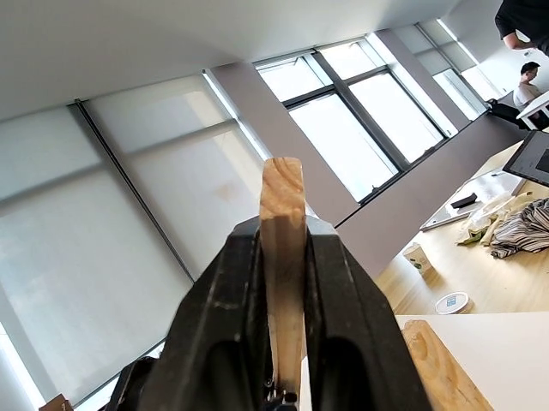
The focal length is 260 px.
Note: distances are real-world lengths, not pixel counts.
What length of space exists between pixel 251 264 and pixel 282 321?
0.105 ft

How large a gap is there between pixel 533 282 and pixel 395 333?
674 mm

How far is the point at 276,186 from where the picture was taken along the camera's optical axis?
0.263 feet

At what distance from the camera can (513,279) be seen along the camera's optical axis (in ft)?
1.842

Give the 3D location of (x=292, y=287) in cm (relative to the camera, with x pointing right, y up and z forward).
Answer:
(0.4, -2.2, 8.0)

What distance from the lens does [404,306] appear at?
2.462 feet

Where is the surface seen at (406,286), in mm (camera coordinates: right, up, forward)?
(414, -235, 852)

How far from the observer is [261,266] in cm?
7.2

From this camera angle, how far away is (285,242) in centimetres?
7.3

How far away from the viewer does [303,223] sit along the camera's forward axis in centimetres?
7.2

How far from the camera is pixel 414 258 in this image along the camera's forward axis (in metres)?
0.899

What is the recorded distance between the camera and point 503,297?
1.759 feet

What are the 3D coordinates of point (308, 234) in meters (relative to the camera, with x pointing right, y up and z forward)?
(0.008, -0.006, 0.075)

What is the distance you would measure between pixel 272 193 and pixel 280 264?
21 mm

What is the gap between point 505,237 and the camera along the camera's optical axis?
25.85 inches
